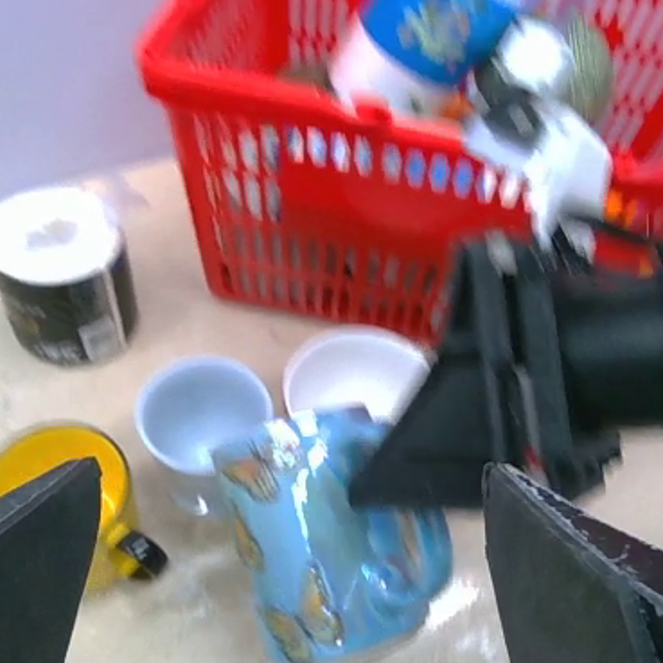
**After releasing the dark canister at [51, 241], which way in the camera image should the wrist move to get to the iridescent blue butterfly-printed ceramic mug at [345, 581], left or right?**
Right

**Would it be accurate to say the dark canister at [51, 241] is farther from the camera than the iridescent blue butterfly-printed ceramic mug at [345, 581]?**
Yes

**Would sliding the iridescent blue butterfly-printed ceramic mug at [345, 581] a little leftward in the image bring it nearer to the dark canister at [51, 241]?**
Yes

**Compared with panning left, does panning the camera right carry less or more chance of the yellow mug at [126, 554] blocking the middle of the view?**
Less

**Would the iridescent blue butterfly-printed ceramic mug at [345, 581] need a longer hook than the dark canister at [51, 241] to pull it in to the camera?**
No

